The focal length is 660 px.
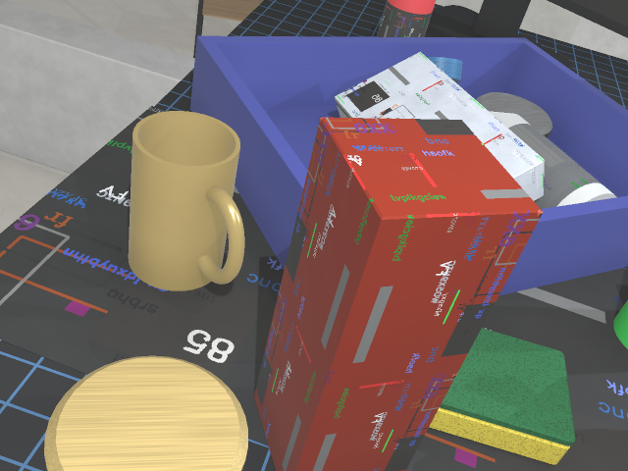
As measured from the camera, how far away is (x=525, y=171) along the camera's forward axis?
520 millimetres

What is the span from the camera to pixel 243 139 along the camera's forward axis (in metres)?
0.53

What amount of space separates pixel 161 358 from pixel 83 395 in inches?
1.32

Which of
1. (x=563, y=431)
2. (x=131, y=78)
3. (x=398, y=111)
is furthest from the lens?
(x=131, y=78)

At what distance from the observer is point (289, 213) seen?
46.8 centimetres

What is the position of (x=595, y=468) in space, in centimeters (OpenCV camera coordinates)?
(17.4, 14.4, 40.8)

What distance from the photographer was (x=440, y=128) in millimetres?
291

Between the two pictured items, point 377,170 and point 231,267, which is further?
point 231,267

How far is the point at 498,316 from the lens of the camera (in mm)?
499

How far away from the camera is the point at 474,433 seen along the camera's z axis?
399 mm

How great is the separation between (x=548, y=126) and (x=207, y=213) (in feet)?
1.39

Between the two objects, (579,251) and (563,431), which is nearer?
(563,431)

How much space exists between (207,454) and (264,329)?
201 mm

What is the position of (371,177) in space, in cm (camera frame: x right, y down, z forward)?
(2.2, -2.2, 24.9)

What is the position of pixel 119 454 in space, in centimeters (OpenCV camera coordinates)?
(-6.9, 7.8, 23.4)

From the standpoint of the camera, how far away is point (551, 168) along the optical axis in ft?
1.86

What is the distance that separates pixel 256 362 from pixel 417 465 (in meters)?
0.12

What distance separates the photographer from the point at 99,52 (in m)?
1.57

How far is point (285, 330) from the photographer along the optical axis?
335 millimetres

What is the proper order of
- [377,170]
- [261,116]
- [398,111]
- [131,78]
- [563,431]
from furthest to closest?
[131,78], [398,111], [261,116], [563,431], [377,170]

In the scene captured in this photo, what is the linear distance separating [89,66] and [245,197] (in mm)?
1202

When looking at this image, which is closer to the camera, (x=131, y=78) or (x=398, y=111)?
(x=398, y=111)

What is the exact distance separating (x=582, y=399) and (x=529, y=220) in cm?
24.8
